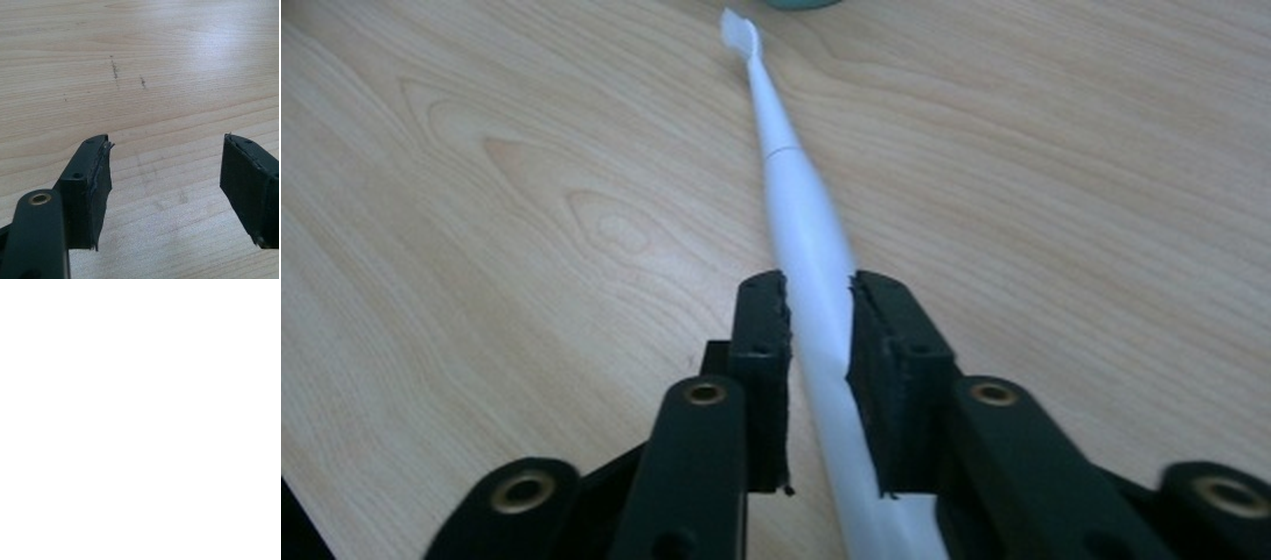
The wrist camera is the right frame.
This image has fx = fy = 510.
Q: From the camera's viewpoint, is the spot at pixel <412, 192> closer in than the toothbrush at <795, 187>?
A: No
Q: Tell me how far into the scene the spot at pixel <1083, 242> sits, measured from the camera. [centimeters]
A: 16.8 centimeters
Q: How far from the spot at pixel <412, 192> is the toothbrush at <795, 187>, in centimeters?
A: 16.5 centimeters
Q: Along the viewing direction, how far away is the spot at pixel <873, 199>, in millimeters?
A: 185 millimeters
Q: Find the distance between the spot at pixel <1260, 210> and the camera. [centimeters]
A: 16.6 centimeters
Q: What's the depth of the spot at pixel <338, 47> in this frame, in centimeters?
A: 26.5 centimeters
